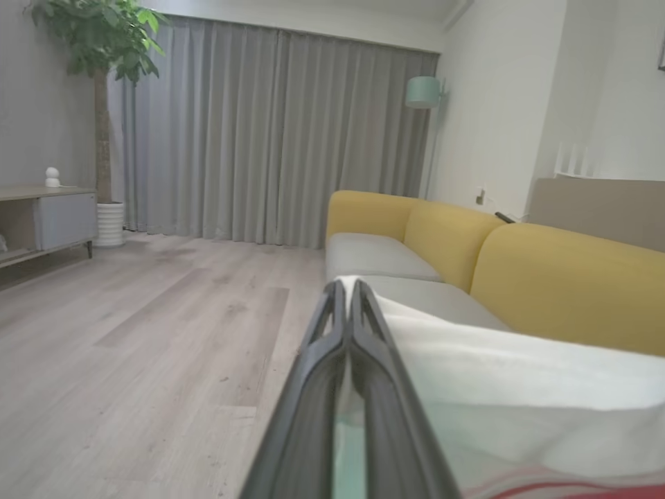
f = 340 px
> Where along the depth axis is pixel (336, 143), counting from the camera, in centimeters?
345.2
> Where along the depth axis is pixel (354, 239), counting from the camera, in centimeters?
241.7
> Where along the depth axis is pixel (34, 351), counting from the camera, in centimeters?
127.8
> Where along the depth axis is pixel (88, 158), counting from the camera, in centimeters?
282.4
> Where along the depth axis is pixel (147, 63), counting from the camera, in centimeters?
259.4
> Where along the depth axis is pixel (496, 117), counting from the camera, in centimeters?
208.7
